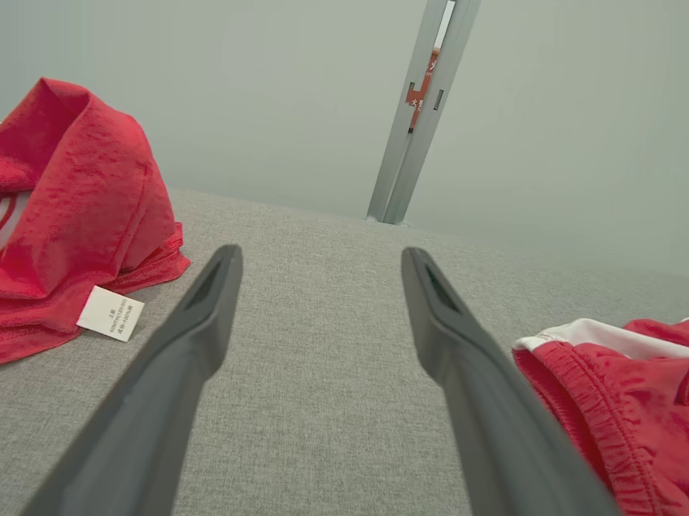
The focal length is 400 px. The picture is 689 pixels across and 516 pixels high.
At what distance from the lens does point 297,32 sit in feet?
1.99

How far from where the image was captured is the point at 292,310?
29.5 cm

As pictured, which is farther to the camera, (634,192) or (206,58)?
(634,192)

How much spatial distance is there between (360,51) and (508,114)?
0.929 ft

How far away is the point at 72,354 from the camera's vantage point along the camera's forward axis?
0.718 ft

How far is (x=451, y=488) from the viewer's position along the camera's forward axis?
0.22m

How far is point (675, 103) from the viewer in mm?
728

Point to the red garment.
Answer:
(663, 414)

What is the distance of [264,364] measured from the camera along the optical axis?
24.8 cm

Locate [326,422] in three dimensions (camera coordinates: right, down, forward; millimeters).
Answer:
(-10, 93, 228)

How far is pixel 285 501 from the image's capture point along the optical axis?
0.19 meters

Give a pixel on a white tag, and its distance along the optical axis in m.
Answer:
(111,314), 0.231 m

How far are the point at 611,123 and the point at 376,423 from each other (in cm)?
75.9

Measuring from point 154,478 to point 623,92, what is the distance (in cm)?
88.7

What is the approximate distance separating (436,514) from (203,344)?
0.18m

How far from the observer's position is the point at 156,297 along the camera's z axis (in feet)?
0.89

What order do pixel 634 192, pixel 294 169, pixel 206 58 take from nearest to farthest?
pixel 206 58 < pixel 294 169 < pixel 634 192

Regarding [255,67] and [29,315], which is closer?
[29,315]

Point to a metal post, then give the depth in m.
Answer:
(428, 89), 0.677 m

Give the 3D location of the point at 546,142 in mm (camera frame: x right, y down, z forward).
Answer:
(364, -210, 744)
